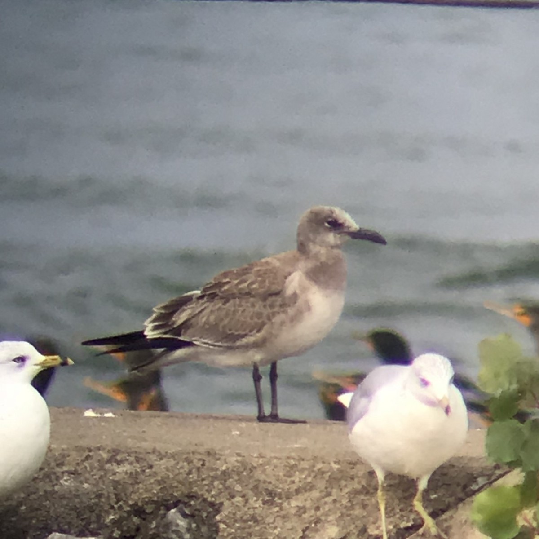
<question>From the camera, how far is the juvenile gull at (257, 307)?</question>
<answer>Its depth is about 157 cm.</answer>
